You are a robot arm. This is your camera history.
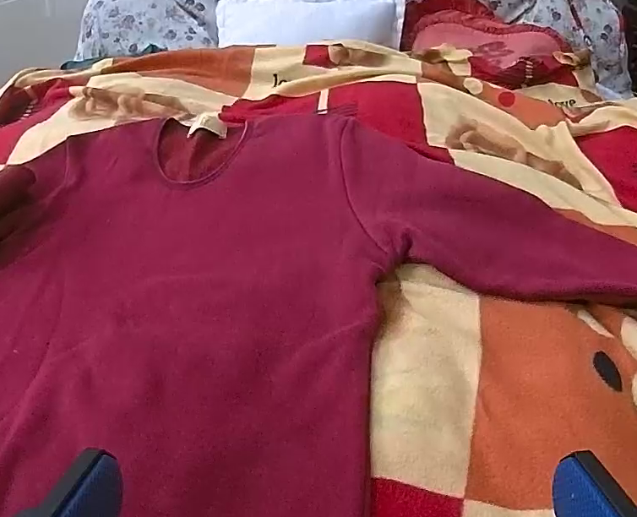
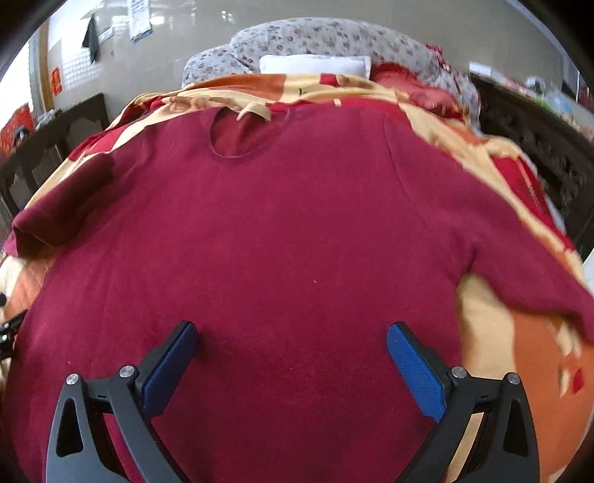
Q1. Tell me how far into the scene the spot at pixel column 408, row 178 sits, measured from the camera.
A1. 161mm.

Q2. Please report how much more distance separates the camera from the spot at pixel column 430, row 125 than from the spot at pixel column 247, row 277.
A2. 192mm.

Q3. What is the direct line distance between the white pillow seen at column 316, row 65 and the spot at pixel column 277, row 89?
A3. 350mm.

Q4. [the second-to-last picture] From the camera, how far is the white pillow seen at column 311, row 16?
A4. 1008mm.

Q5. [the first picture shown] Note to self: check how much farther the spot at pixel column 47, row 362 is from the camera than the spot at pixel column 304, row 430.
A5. 46mm.

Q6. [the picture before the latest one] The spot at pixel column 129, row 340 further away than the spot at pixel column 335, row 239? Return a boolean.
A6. False

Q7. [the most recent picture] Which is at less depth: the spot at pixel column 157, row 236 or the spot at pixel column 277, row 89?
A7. The spot at pixel column 157, row 236.

